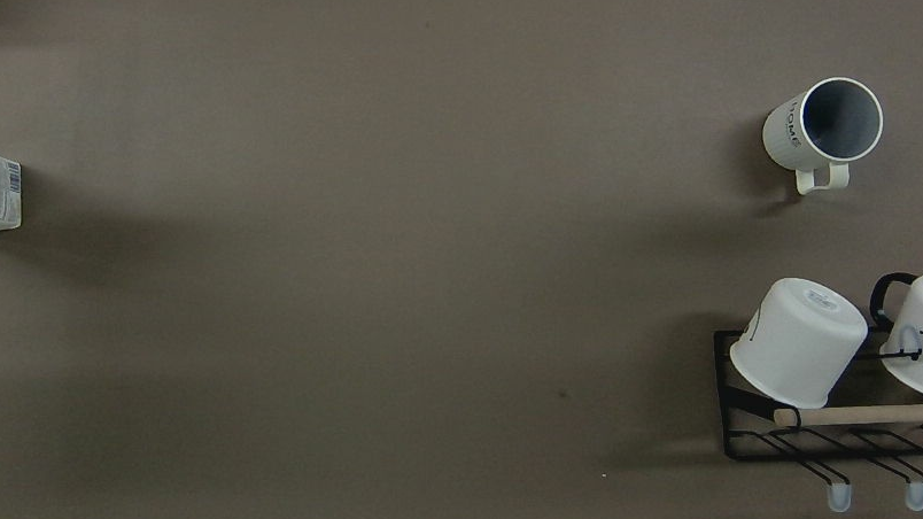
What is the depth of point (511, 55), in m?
0.873
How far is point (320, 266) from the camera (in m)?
0.846
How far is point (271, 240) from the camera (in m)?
0.852
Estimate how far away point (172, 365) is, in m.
0.840
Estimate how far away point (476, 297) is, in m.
0.843
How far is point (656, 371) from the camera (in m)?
0.838
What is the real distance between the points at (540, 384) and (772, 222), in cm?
30.7
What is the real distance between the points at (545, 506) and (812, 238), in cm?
40.6
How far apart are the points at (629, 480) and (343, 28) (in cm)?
57.5
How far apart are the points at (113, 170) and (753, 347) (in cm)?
67.5
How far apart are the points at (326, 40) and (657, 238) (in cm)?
42.3
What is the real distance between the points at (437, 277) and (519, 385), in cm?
14.3
